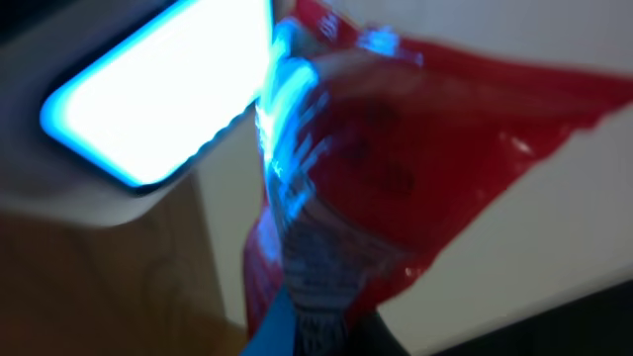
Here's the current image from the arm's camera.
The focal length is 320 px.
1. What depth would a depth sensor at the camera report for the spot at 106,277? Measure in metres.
0.241 m
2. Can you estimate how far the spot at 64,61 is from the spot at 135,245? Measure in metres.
0.229 m
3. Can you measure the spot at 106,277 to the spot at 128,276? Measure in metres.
0.033 m
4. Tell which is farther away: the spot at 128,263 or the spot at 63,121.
the spot at 128,263
